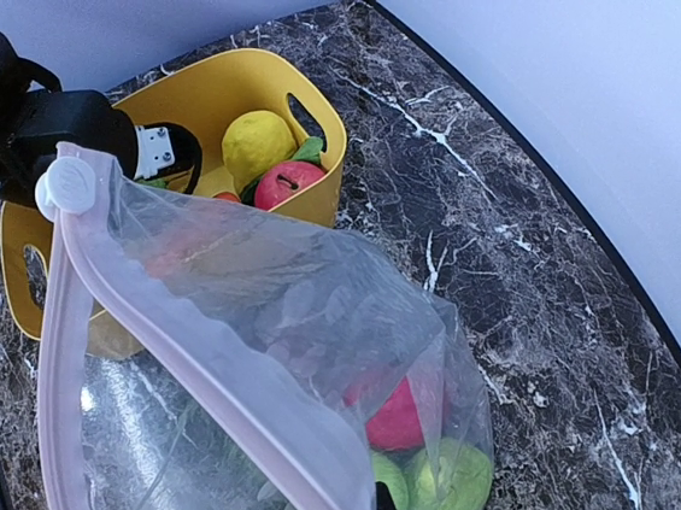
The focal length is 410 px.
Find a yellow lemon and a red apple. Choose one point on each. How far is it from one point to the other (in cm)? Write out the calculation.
Yellow lemon: pixel (259, 141), depth ~ 36.3 cm
Red apple: pixel (286, 177), depth ~ 34.7 cm
Difference in the image plane ~ 5.2 cm
Depth difference = 36.3 - 34.7 = 1.6 cm
Distance = sqrt(difference in the image plane**2 + depth difference**2) = sqrt(5.2**2 + 1.6**2) = 5.4 cm
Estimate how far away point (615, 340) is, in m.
0.366
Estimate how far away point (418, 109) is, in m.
0.474
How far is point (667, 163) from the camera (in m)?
0.313
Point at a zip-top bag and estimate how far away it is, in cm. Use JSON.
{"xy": [264, 437], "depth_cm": 5.0}
